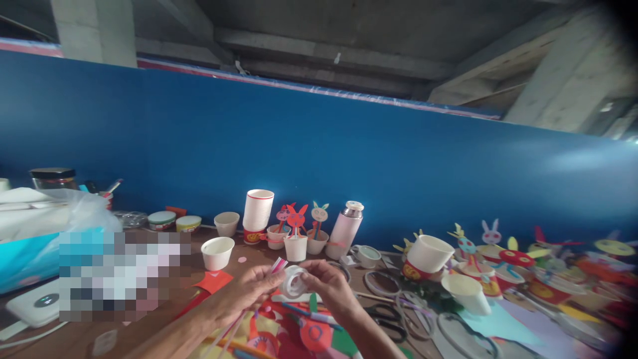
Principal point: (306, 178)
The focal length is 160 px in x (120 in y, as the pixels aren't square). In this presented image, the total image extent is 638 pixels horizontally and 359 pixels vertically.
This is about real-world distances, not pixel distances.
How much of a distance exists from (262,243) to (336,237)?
23.6 centimetres

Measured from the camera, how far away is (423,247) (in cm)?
40.7

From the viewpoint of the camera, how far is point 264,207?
441 millimetres

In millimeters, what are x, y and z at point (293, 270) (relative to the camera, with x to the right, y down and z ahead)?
(-22, 213, 273)

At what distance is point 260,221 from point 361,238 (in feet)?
1.237

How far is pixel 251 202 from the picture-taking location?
1.408 ft

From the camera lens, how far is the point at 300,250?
0.430m

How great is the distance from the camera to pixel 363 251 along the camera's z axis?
479mm

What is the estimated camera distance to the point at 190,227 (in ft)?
1.585

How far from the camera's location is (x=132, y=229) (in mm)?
471

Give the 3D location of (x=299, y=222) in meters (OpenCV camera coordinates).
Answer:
(-0.019, 0.171, 0.468)

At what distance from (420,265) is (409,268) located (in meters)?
0.035

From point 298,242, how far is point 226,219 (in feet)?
0.763

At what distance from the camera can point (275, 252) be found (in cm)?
47.1

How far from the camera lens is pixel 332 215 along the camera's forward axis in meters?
0.571

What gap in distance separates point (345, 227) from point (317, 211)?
10.2 cm

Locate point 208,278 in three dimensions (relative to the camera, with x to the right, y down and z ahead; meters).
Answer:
(-0.220, 0.297, 0.353)
